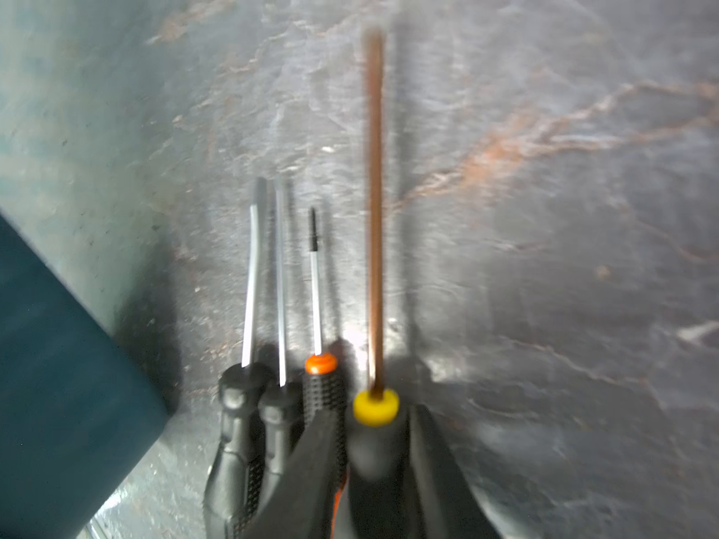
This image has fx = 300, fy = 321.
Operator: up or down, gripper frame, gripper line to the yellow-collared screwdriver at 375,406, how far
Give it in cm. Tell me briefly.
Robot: A correction of 1.7 centimetres up.
